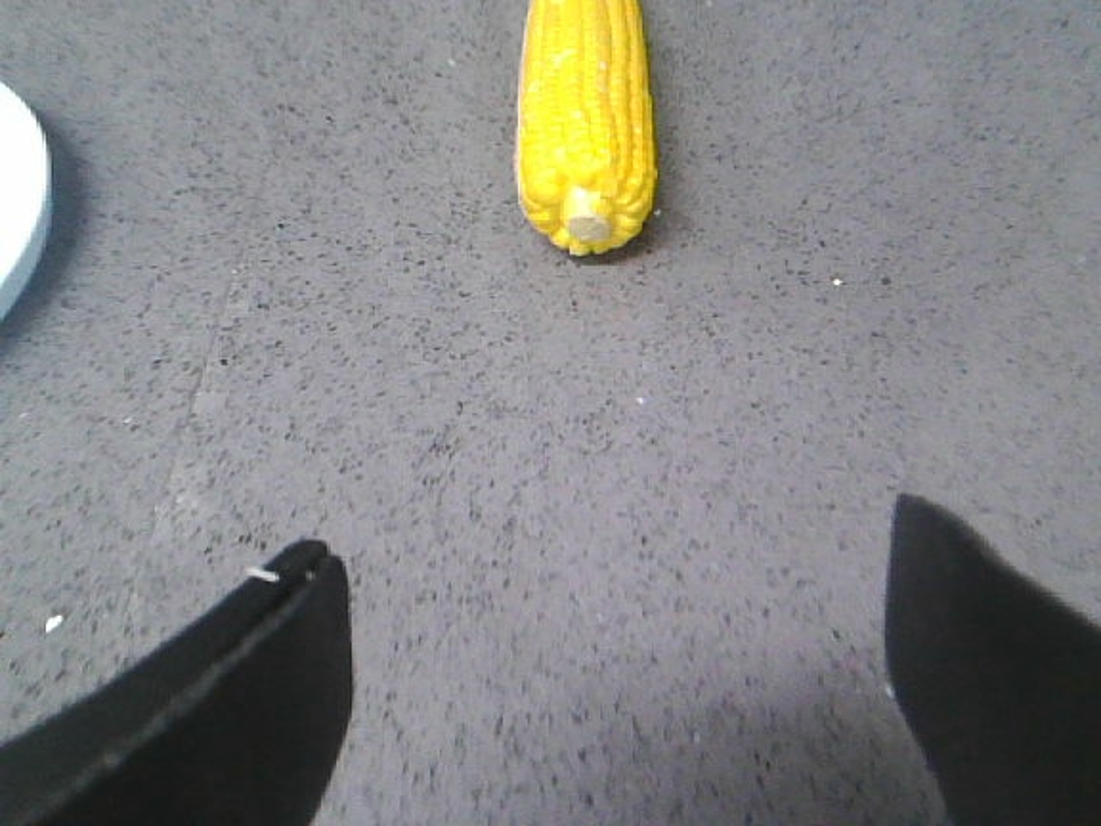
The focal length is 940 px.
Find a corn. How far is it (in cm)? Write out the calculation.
Location: (587, 174)
Endpoints: (520, 84), (647, 84)
Size in pixels = 647 - 520 = 127 px
True size ≈ 4.6 cm
Depth = focal length · true size / size in pixels = 940 · 4.6 / 127 = 34.0 cm
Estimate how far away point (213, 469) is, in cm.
30.1
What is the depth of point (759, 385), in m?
0.318
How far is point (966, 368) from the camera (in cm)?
32.2
